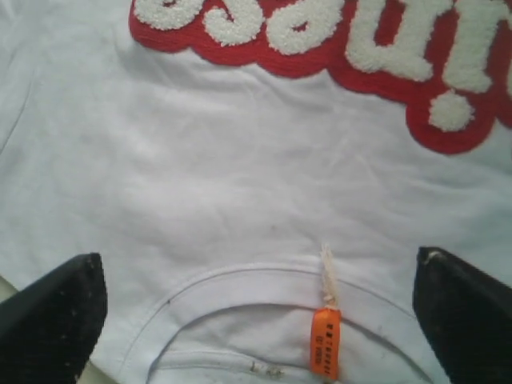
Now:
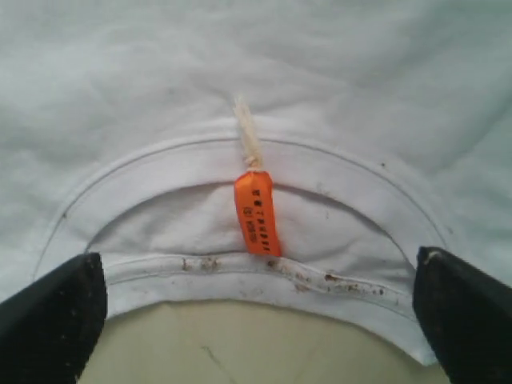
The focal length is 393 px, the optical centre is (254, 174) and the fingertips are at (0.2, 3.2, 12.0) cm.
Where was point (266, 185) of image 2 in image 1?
[338, 321]
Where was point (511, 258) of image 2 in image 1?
out of view
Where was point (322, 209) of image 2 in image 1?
[379, 348]
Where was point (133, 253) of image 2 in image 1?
[212, 345]
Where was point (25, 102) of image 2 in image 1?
[164, 212]
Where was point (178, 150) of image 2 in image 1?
[269, 272]
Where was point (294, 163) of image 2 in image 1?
[361, 305]
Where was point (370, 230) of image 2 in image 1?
[418, 377]
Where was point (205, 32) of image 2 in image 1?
[307, 191]
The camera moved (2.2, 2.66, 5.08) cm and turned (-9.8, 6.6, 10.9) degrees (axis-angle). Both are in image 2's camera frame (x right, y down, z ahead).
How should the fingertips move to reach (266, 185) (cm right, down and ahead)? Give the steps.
Match in image 1: (338, 321)
Lens distortion: small
Corrected for the turn = (338, 321) rotated by (9.8, -6.6, -10.9) degrees = (307, 234)
Disparity in y = 234 - 185 = 49 px
Pixels from centre = 234 - 174 = 60 px
Depth = (focal length * move down - pixels from centre * move ahead) / disparity = (393 * 2.66 - 60 * 5.08) / 49 = (1045.38 - 304.8) / 49 = 740.58 / 49 = 15.1 cm
Right of the camera = (x - centre x) * depth / focal length = (266 - 254) * 15.1 / 393 = 0.5 cm
Down from the camera = (y - centre y) * depth / focal length = (185 - 174) * 15.1 / 393 = 0.4 cm
Offset = (right, down, depth) - fingertips = (0.5, 0.4, 15.1) - (0.2, 3.2, 12.0) = (0.3, -2.8, 3.1) cm
Is that point where the fingertips would close? no
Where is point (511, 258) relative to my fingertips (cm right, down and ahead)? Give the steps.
Match in image 1: out of view, so can't triangulate
Depth by eye: about 17.1 cm
Right of the camera: about 11.0 cm
Down from the camera: about 3.6 cm
Offset = (right, down, depth) - fingertips = (11.0, 3.6, 17.1) - (0.2, 3.2, 12.0) = (10.8, 0.4, 5.1) cm
Is that point where the fingertips would close? no
